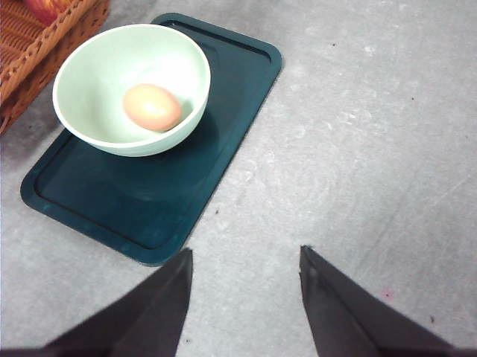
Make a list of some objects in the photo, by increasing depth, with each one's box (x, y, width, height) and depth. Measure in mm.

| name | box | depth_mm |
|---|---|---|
| dark green tray | [21, 13, 261, 252] | 305 |
| brown egg | [123, 84, 58, 47] | 306 |
| brown wicker basket | [0, 0, 109, 135] | 307 |
| light green bowl | [53, 24, 157, 132] | 311 |

